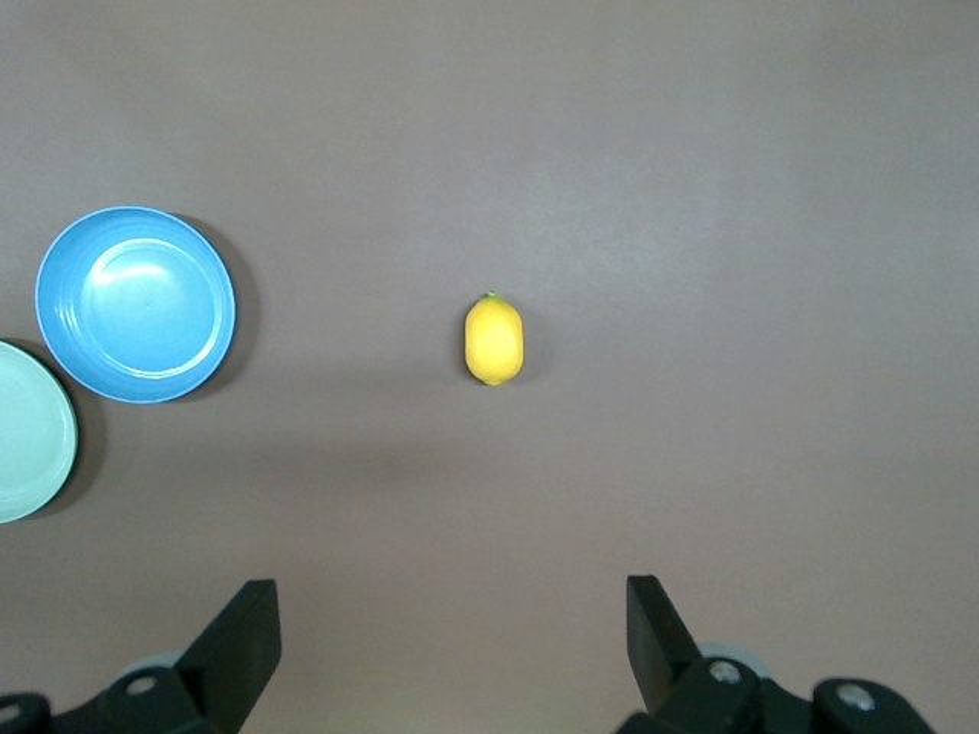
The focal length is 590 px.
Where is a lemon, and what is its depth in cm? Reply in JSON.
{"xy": [493, 340], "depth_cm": 56.7}
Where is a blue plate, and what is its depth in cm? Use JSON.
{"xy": [136, 306], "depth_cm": 60.4}
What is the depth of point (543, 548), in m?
0.653
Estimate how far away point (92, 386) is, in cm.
60.0
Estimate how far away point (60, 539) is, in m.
0.642
